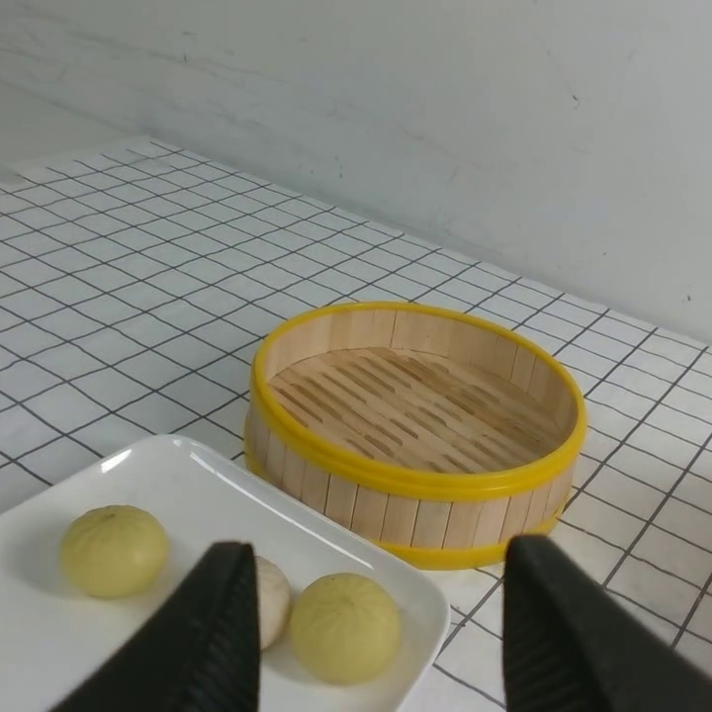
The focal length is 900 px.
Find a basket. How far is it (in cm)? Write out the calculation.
Pixel: (418, 416)
Edge pixels: (260, 347), (566, 500)
Span in pixels = sqrt((566 - 260)^2 + (500 - 347)^2) = 342 px
True span ≈ 22.3 cm
Depth = focal length * true span / span in pixels = 900 * 22.3 / 342 = 58.7 cm
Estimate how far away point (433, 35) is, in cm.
90.0
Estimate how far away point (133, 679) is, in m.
0.082
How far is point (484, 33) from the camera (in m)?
0.866
